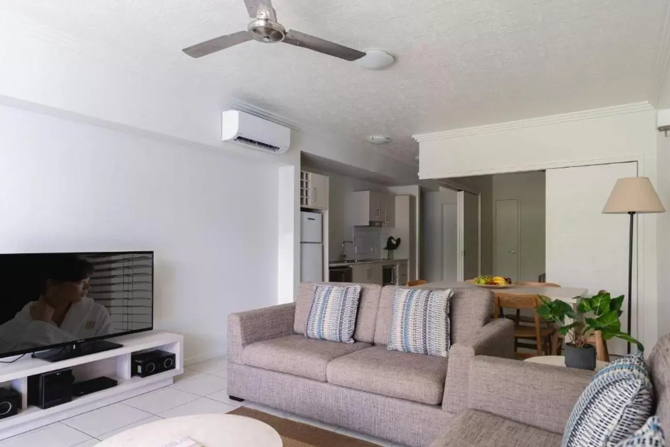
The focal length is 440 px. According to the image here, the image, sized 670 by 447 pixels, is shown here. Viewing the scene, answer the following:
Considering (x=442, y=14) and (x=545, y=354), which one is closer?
(x=442, y=14)

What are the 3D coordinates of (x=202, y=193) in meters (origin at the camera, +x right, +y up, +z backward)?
(-1.27, 0.28, -4.35)

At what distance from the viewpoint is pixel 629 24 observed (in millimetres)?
2609

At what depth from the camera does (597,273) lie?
423 cm

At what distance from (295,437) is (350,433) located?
329 mm

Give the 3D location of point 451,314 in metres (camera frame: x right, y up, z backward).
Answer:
(0.77, -0.60, -2.81)

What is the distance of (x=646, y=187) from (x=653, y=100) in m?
1.48

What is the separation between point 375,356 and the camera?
2685mm

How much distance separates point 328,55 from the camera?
3146 millimetres

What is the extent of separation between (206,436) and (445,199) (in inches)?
292

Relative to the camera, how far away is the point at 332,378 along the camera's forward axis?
8.54 ft

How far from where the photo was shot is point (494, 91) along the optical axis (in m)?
3.78

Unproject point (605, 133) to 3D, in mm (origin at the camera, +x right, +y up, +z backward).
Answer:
(2631, 863, -4207)

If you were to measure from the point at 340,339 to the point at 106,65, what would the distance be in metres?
2.61

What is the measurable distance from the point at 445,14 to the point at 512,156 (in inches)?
101

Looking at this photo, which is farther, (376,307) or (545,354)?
(545,354)

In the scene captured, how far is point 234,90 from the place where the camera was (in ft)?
13.1

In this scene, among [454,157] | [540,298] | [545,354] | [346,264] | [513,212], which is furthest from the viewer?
[513,212]

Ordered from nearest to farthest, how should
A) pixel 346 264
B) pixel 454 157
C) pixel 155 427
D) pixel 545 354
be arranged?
pixel 155 427 → pixel 545 354 → pixel 454 157 → pixel 346 264

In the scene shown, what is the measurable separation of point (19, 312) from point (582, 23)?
12.7ft

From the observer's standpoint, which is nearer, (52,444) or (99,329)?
(52,444)

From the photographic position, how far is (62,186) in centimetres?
329

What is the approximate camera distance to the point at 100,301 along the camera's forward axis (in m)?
3.25
